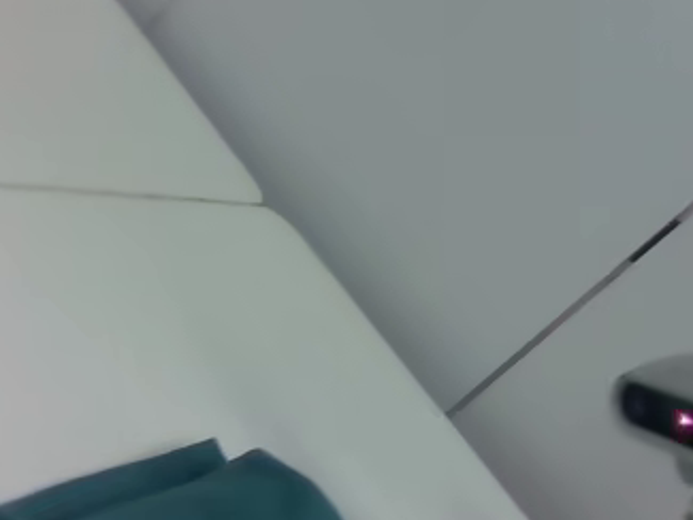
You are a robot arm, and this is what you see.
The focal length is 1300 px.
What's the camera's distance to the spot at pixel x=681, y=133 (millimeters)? 877 millimeters
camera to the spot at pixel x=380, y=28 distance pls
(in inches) 37.7 inches
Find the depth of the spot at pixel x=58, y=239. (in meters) 0.657 meters
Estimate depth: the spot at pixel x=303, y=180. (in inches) 38.8 inches
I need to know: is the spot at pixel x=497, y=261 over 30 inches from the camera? yes
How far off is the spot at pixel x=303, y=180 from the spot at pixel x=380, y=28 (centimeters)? 12.7 centimeters
